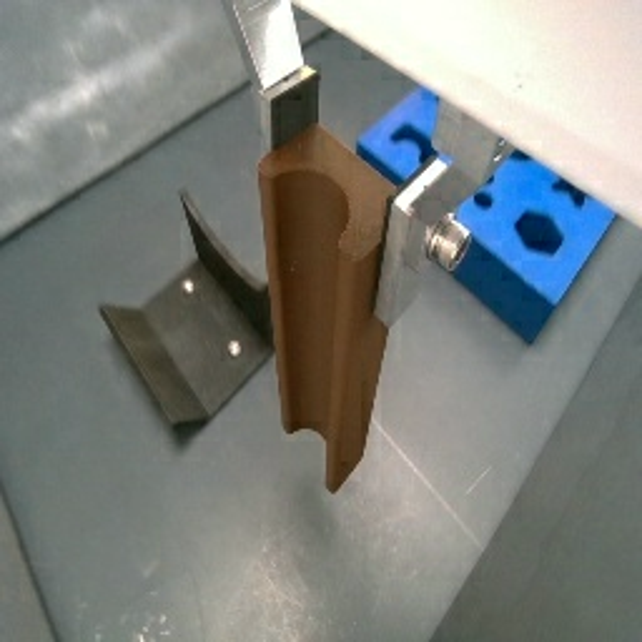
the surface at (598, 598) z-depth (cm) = 22
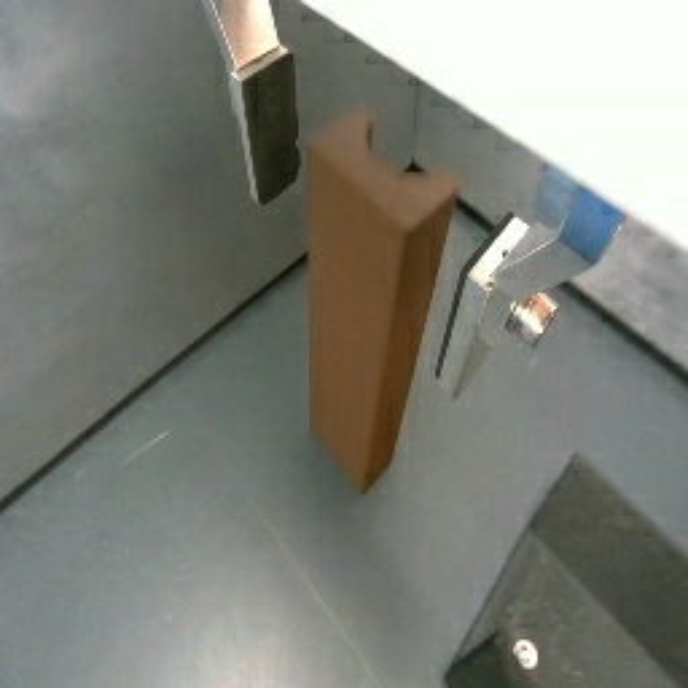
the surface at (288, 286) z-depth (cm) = 32
